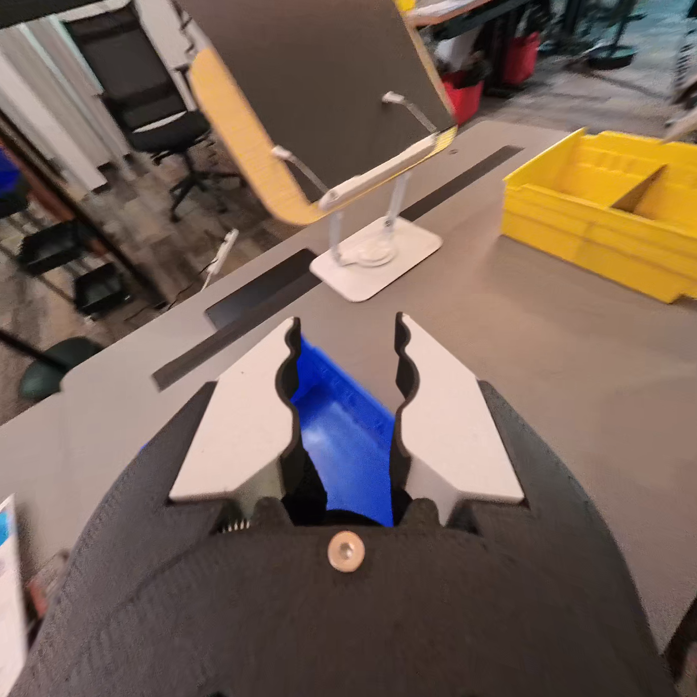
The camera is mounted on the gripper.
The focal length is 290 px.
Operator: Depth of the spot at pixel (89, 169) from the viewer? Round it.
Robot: approximately 112 inches
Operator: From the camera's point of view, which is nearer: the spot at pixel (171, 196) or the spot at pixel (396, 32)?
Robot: the spot at pixel (396, 32)
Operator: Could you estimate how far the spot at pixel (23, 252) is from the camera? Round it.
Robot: approximately 60 inches
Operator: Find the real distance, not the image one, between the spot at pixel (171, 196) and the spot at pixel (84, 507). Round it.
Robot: approximately 117 inches
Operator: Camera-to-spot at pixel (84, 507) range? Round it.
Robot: approximately 15 inches
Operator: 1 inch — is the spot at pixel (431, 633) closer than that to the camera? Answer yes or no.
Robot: no
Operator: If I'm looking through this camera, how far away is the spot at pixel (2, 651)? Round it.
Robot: approximately 12 inches
